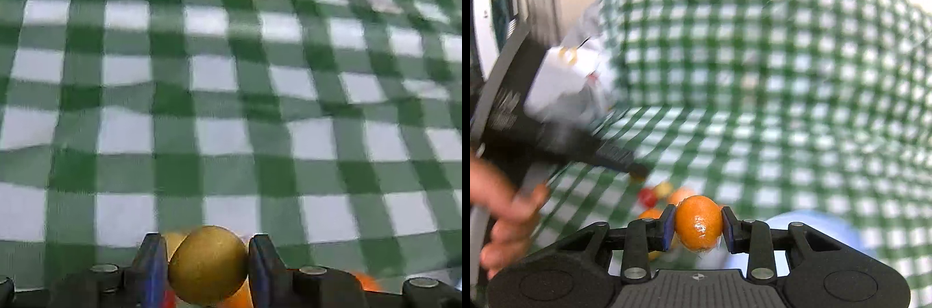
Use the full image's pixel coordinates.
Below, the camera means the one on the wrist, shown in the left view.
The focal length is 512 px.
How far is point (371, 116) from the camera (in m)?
0.36
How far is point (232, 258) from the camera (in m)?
0.14
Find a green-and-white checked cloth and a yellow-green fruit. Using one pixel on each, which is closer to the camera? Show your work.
Green-and-white checked cloth: at (224, 48), depth ≈ 37.9 cm
Yellow-green fruit: at (209, 273), depth ≈ 13.9 cm
Compare the depths: 13.9 < 37.9
Closer: yellow-green fruit
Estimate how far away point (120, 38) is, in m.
0.36
